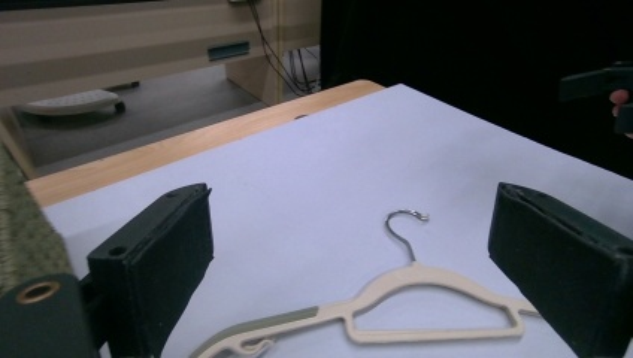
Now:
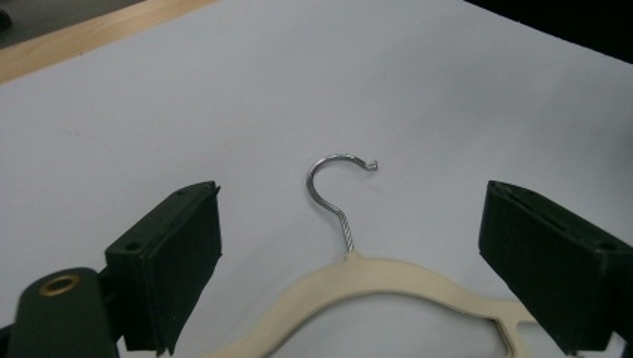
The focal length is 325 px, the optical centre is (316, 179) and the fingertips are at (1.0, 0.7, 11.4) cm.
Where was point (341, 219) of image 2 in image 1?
[407, 245]
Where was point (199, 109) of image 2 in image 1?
[315, 176]
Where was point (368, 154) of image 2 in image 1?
[422, 211]
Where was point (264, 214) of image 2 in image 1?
[359, 238]
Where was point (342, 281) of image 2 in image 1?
[410, 275]
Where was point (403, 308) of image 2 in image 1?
[447, 295]
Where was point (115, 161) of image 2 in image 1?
[269, 201]
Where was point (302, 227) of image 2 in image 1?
[383, 247]
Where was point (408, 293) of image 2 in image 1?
[450, 286]
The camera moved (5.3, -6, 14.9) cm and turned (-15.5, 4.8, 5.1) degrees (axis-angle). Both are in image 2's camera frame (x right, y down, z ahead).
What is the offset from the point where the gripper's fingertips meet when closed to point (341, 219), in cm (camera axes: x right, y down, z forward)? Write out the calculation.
In image 1: (407, 245)
Lens distortion: small
With the camera's turn undone = (407, 245) rotated by (15.5, -4.8, -5.1) degrees = (378, 149)
Parallax in y = 149 - 219 = -70 px
Pixels from centre = 149 - 179 = -30 px
Depth = (focal length * move down - pixels from centre * move ahead) / parallax = (325 * (-6) - (-30) * 14.9) / (-70) = (-1950 - (-447)) / (-70) = -1503 / (-70) = 21.5 cm
Right of the camera = (x - centre x) * depth / focal length = (341 - 316) * 21.5 / 325 = 1.7 cm
Down from the camera = (y - centre y) * depth / focal length = (219 - 179) * 21.5 / 325 = 2.6 cm
From the fingertips = (right, down, depth) - fingertips = (1.7, 2.6, 21.5) - (1.0, 0.7, 11.4) = (0.7, 1.9, 10.1) cm
Would the fingertips close on that exact spot? no
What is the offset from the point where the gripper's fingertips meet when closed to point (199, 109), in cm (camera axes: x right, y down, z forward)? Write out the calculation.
In image 1: (315, 176)
Lens distortion: small
With the camera's turn undone = (315, 176) rotated by (15.5, -4.8, -5.1) degrees = (283, 87)
Parallax in x = 283 - 199 = 84 px
Pixels from centre = 283 - 316 = -33 px
Depth = (focal length * move right - pixels from centre * move ahead) / parallax = (325 * 5.3 - (-33) * 14.9) / 84 = (1722.5 - (-491.7)) / 84 = 2214.2 / 84 = 26.4 cm
Right of the camera = (x - centre x) * depth / focal length = (199 - 316) * 26.4 / 325 = -9.5 cm
Down from the camera = (y - centre y) * depth / focal length = (109 - 179) * 26.4 / 325 = -5.7 cm
From the fingertips = (right, down, depth) - fingertips = (-9.5, -5.7, 26.4) - (1.0, 0.7, 11.4) = (-10.5, -6.4, 15.0) cm
Would the fingertips close on that exact spot? no
